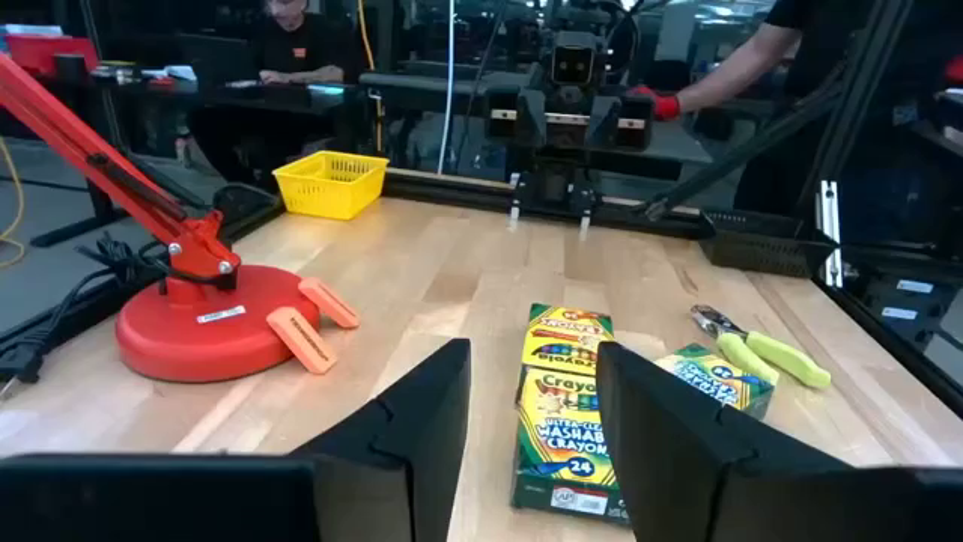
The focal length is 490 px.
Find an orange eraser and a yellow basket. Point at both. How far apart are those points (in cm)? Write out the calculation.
Orange eraser: pixel (289, 324), depth ≈ 36.5 cm
Yellow basket: pixel (328, 182), depth ≈ 63.4 cm
Offset across the image ≈ 16.8 cm
Depth offset = 63.4 - 36.5 = 26.9 cm
Total distance = √(offset across the image² + depth offset²) = √(16.8² + 26.9²) = 31.7 cm
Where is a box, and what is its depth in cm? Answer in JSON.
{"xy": [741, 390], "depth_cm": 36.3}
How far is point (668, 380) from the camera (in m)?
0.084
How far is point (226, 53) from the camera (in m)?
2.103
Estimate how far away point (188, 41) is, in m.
2.143
